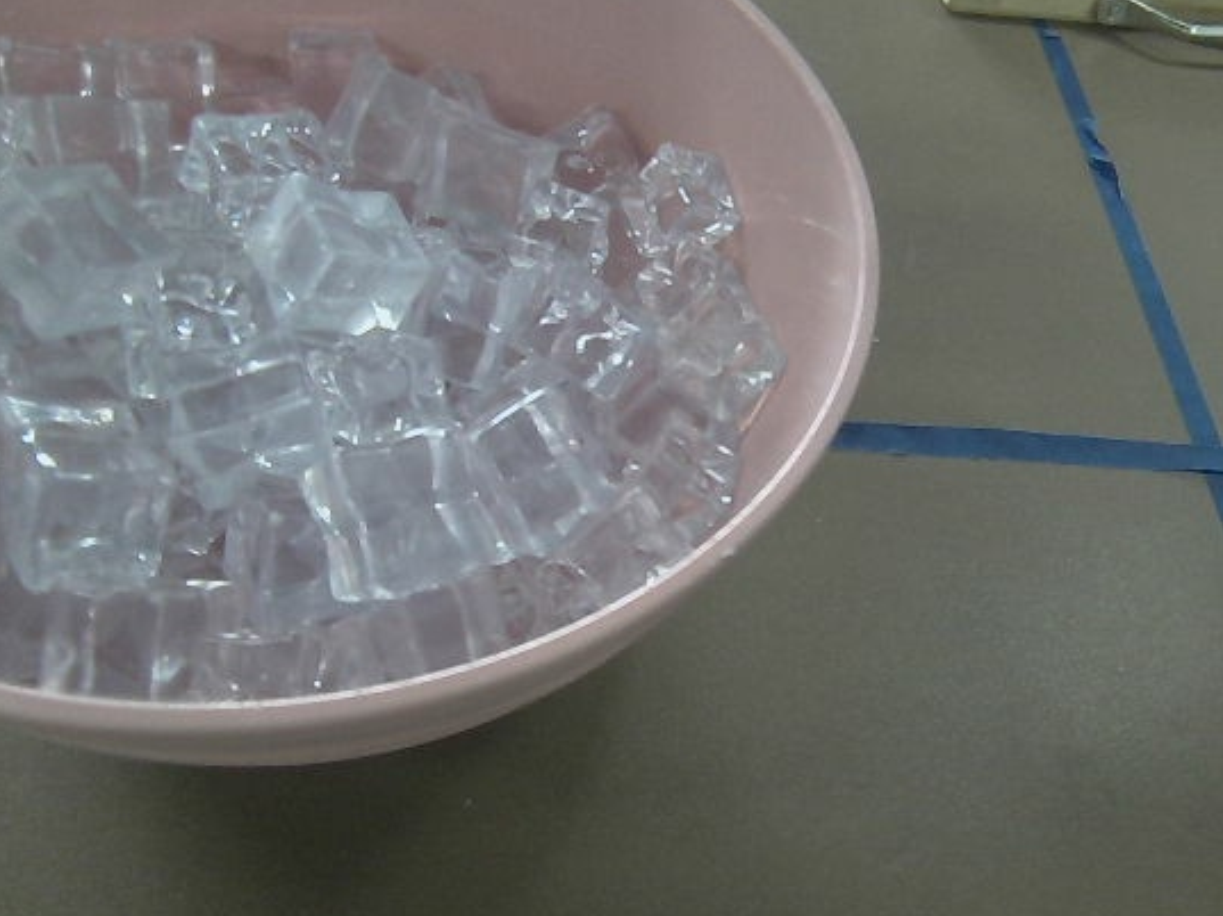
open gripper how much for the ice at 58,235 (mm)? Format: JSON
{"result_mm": 28}
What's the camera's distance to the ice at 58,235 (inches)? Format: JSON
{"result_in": 7.4}
